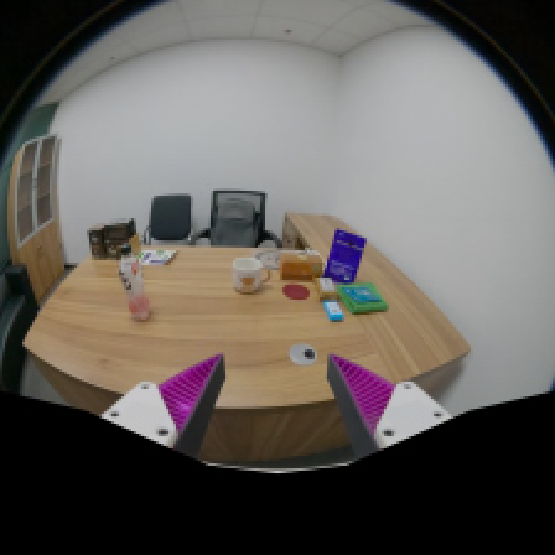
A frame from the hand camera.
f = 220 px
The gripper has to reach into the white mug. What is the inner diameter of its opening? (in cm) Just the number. 8.0
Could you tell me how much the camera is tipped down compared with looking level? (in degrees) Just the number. 30
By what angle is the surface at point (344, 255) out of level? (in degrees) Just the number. 80
